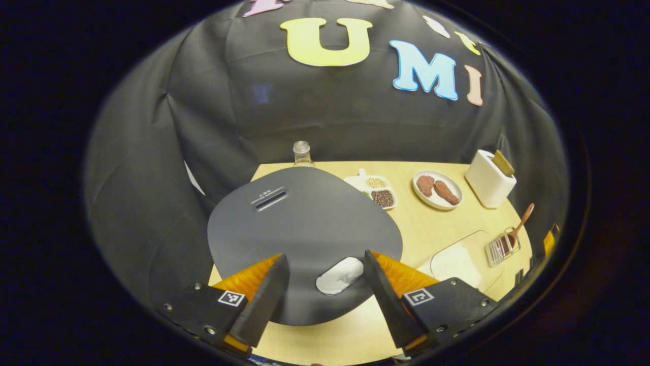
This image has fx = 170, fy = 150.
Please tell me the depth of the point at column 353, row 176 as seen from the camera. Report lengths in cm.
62.7 cm
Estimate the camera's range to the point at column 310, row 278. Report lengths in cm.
14.6 cm
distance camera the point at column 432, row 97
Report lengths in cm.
49.8 cm
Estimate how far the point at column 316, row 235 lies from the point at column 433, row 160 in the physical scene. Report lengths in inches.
33.3 in
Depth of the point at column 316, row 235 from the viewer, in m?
0.189 m
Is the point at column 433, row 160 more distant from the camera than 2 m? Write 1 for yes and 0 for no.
0
